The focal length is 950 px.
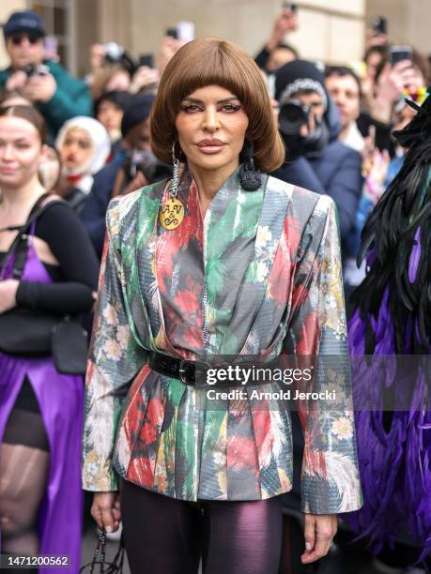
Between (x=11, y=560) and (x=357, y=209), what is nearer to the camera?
(x=11, y=560)

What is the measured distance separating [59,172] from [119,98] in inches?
83.2

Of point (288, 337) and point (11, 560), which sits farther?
point (11, 560)

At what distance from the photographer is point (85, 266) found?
3.46 m

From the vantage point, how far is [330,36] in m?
12.3

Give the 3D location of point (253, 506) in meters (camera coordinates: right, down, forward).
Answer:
(0.09, 0.53, 2.29)

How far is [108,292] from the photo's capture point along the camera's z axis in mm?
2516

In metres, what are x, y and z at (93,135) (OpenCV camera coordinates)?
(-0.76, -0.94, 5.91)

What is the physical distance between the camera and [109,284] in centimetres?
251

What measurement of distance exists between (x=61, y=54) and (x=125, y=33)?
2.94ft

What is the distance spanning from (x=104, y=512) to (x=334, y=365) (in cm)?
72

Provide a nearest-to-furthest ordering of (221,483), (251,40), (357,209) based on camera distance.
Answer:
(221,483) < (357,209) < (251,40)

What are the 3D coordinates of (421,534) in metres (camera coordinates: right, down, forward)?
(0.57, 0.69, 2.66)

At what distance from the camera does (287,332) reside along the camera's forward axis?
244 cm

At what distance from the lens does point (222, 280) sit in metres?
2.31

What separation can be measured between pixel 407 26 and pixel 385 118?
362 inches

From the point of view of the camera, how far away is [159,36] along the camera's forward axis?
40.0ft

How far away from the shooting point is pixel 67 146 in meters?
5.98

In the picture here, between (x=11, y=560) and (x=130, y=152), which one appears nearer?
(x=11, y=560)

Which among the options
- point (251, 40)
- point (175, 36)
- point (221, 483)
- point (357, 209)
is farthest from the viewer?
point (251, 40)

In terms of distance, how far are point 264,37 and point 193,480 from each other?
1038 cm

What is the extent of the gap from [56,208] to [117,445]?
131 centimetres

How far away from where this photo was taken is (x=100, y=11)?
1227 cm
